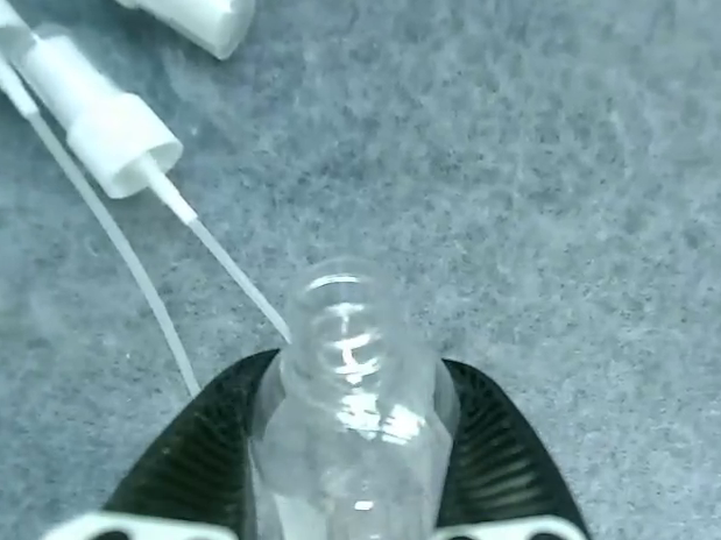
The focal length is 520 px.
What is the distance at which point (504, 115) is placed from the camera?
0.151m

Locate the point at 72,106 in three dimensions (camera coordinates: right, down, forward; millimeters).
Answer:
(-71, -40, 132)

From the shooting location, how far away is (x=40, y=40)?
0.438 feet

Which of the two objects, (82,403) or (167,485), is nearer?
(167,485)

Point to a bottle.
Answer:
(351, 438)

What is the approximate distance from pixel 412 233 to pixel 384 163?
2.3cm

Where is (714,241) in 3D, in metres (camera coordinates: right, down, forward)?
(0.112, -0.009, 0.165)

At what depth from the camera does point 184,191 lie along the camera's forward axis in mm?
153

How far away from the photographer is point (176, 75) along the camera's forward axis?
145 mm

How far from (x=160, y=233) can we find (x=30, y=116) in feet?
0.149

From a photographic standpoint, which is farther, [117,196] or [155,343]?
[155,343]

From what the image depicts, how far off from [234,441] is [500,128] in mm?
111

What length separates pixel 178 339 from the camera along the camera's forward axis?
16.6 centimetres

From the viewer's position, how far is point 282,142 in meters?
0.151

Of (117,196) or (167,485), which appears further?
(117,196)

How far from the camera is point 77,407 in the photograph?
0.558 feet

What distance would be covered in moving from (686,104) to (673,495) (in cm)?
13.9

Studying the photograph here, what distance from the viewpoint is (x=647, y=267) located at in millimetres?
166
